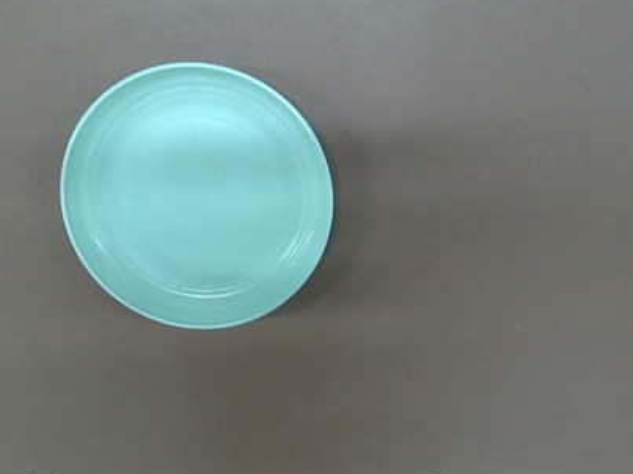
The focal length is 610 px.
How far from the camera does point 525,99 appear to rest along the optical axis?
0.451 m

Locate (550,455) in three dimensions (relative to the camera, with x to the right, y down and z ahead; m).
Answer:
(0.208, 0.195, 0.543)

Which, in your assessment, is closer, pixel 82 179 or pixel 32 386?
pixel 82 179

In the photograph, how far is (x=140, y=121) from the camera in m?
0.437

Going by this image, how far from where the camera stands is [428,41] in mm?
437

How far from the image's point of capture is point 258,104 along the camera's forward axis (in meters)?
0.434

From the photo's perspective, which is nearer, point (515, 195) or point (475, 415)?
point (515, 195)

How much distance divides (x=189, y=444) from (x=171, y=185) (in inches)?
9.23

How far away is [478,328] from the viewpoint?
50.4cm

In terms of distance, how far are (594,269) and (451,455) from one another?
7.95 inches

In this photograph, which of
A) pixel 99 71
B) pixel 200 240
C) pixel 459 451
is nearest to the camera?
pixel 99 71

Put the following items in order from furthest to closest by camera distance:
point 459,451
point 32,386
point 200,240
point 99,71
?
point 459,451, point 32,386, point 200,240, point 99,71

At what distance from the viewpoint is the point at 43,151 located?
0.447m

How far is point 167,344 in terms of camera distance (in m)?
0.497

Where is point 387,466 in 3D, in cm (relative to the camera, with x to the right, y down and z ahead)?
(6.3, 20.6, 54.1)

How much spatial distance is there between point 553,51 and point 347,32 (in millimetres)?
146

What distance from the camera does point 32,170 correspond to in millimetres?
451

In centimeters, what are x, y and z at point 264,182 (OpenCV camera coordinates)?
(-3.9, -4.0, 45.5)

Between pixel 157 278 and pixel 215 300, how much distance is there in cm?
4.9

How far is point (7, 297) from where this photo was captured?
48.0 centimetres

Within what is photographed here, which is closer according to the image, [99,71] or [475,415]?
[99,71]

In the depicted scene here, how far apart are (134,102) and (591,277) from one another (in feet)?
1.232

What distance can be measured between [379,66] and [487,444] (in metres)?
0.337
